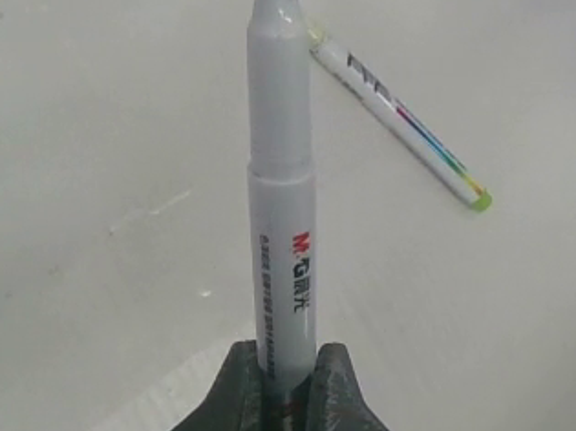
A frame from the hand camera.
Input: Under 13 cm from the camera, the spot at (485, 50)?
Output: No
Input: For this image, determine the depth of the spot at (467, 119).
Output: 30.6 cm
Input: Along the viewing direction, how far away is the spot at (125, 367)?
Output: 22.4 cm
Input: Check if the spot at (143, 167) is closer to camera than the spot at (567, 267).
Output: Yes
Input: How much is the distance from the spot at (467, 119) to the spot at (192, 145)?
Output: 12.8 cm
